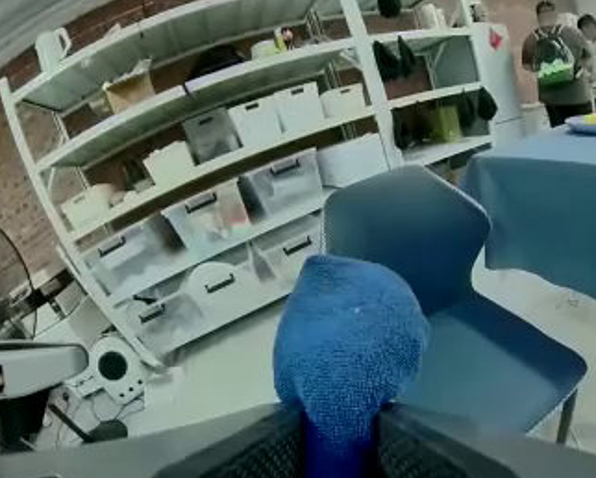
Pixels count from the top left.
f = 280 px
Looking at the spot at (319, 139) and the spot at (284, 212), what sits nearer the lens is the spot at (284, 212).
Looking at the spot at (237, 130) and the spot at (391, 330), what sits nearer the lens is the spot at (391, 330).
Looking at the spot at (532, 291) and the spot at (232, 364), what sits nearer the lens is the spot at (532, 291).
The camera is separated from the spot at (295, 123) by 5 feet.
